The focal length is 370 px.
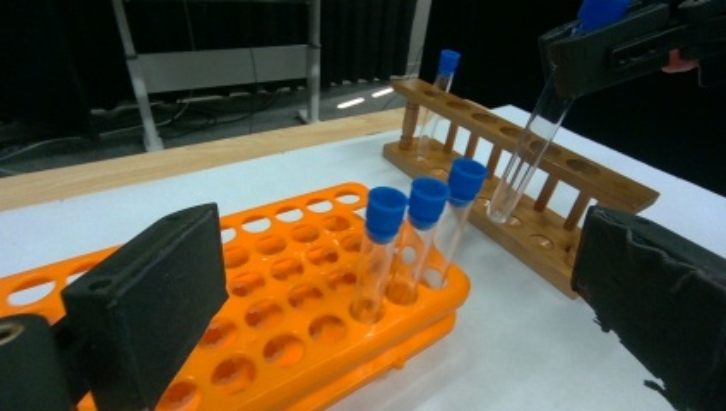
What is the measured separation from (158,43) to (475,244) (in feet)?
6.260

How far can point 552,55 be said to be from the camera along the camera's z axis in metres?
0.154

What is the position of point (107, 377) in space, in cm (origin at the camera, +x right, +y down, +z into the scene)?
(-4.1, 2.7, 5.8)

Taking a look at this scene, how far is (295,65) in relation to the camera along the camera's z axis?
5.775 ft

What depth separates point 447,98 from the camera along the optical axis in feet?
1.146

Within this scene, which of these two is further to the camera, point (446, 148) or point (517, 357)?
point (446, 148)

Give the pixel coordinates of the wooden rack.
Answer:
[548,192]

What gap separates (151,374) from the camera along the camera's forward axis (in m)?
0.064

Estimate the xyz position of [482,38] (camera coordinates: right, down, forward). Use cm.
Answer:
(40.9, -57.8, 127.2)

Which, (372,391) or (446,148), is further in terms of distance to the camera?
(446,148)

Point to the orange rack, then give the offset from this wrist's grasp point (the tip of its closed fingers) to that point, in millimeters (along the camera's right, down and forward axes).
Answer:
(283, 283), offset (-52, 33, 82)

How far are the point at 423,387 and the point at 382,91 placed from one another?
2.447m

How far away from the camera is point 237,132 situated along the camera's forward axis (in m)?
1.795

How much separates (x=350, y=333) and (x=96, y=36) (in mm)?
2107

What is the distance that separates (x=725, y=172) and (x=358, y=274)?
1.023 meters

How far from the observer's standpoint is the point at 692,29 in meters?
0.136

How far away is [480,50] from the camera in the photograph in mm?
1290

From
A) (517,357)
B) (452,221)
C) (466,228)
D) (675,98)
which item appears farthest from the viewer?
(675,98)

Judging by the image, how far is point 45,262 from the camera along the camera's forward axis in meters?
0.254
